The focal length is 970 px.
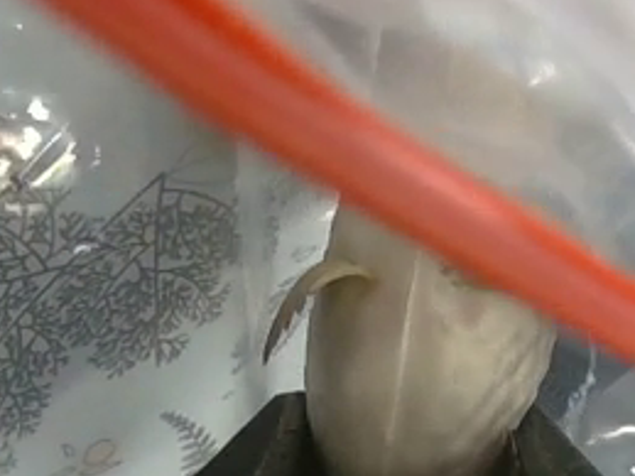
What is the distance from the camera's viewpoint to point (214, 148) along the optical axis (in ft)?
0.59

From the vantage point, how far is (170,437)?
22.1cm

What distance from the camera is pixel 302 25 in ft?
0.45

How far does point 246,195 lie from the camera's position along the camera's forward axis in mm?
194

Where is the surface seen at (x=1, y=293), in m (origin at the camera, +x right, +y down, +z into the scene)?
(-0.053, 0.010, 0.168)

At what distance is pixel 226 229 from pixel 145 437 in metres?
0.05

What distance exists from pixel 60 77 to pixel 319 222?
75mm

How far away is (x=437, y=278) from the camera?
116mm

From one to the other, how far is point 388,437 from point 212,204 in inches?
3.20

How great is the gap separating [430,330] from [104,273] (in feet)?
0.27

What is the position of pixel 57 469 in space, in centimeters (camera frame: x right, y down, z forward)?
(-5.3, 4.8, 20.2)

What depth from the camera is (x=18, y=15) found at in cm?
14.2

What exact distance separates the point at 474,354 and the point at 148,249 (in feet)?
0.28

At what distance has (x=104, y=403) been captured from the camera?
200mm

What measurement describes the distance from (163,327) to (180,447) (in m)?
0.04

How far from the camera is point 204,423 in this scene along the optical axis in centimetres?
22.7

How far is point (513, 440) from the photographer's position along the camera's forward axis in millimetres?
124

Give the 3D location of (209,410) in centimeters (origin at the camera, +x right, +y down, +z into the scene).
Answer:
(-2.5, 4.0, 22.6)
